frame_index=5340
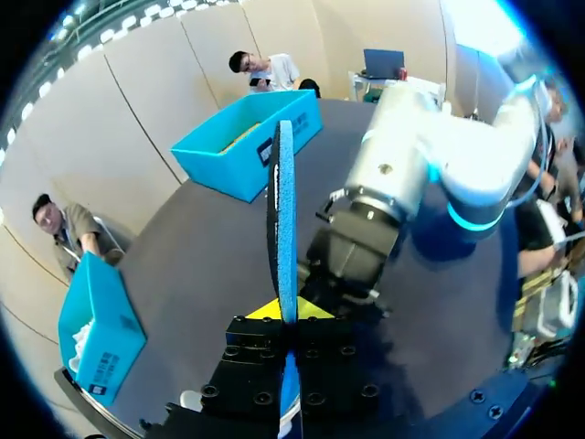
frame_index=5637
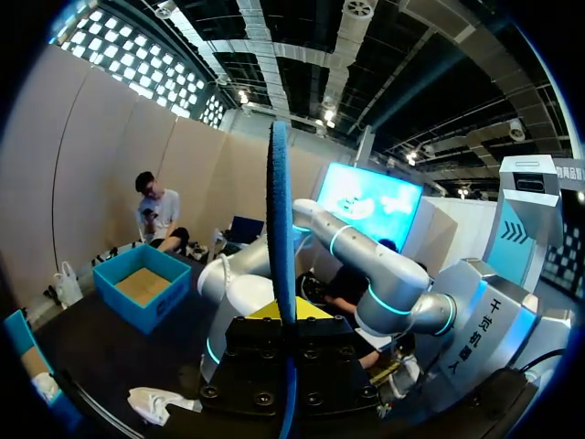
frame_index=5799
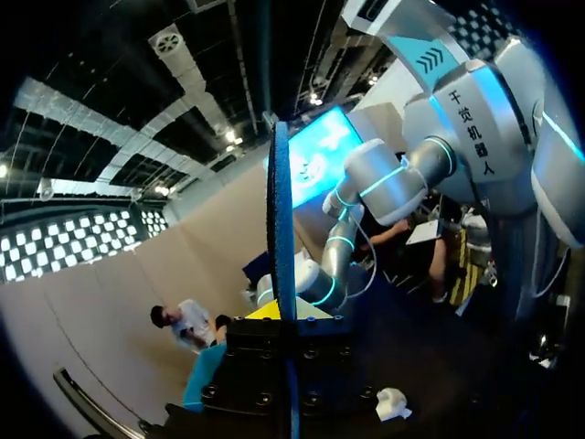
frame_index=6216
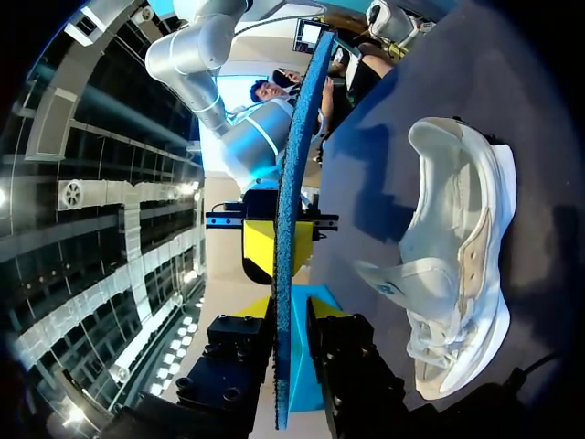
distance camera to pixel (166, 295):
513.5 centimetres
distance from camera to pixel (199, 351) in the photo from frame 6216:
175.5 centimetres
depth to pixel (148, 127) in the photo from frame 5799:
347.0 centimetres
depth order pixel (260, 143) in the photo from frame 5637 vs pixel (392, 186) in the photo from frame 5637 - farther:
Pixel (260, 143) in the photo from frame 5637
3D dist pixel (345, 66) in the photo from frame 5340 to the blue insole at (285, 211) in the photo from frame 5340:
263.0 centimetres
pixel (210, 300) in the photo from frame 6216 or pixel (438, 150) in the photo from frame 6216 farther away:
Pixel (210, 300) in the photo from frame 6216
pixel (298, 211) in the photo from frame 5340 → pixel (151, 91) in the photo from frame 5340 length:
166.4 centimetres
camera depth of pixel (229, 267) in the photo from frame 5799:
259.6 centimetres
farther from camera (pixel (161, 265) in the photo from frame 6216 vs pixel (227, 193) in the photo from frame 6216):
Pixel (161, 265) in the photo from frame 6216
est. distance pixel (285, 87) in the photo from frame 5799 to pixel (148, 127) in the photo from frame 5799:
428.8 centimetres
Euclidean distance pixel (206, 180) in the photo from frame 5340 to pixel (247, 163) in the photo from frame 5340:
17.8 centimetres
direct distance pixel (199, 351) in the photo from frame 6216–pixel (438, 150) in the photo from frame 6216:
258.6 centimetres
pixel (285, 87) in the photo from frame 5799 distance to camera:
509.9 centimetres
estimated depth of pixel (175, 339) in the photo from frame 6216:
439.8 centimetres
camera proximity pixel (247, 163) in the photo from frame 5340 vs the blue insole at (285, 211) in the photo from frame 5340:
The blue insole at (285, 211) in the photo from frame 5340
